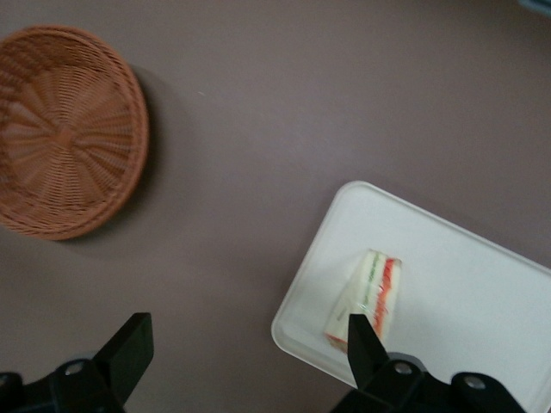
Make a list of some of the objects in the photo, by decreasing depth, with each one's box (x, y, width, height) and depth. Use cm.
- brown wicker basket: [0, 26, 148, 213], 49.1 cm
- white plastic tray: [272, 182, 279, 231], 45.1 cm
- wrapped sandwich: [325, 250, 76, 102], 41.6 cm

